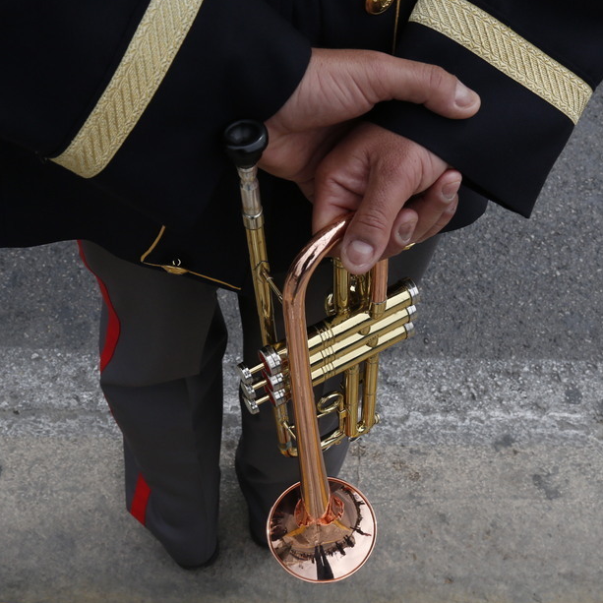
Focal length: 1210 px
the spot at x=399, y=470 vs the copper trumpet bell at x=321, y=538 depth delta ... 31cm
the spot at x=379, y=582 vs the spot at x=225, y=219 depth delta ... 43cm
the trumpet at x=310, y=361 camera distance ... 114cm
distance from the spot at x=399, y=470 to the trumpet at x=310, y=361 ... 63cm
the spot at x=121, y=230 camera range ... 116cm
